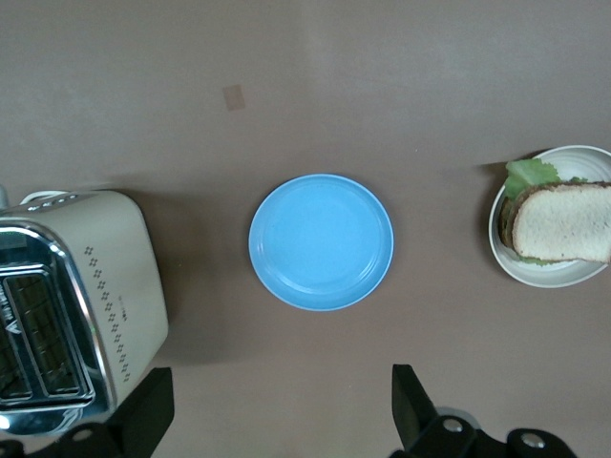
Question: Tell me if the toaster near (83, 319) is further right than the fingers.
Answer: No

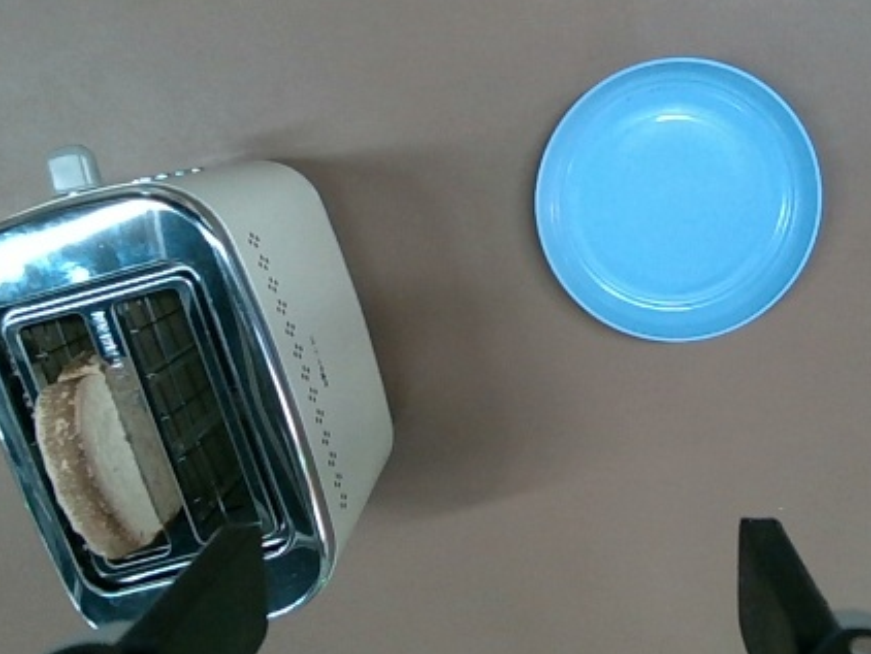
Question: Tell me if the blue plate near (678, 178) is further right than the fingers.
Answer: Yes

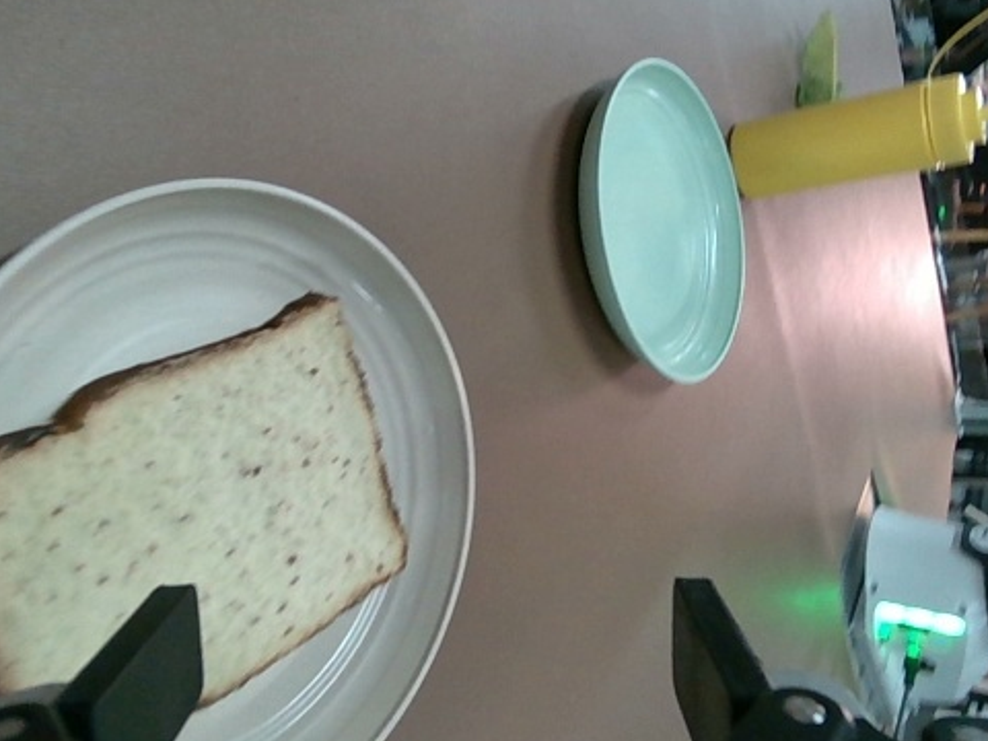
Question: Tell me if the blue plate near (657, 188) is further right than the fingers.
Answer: Yes

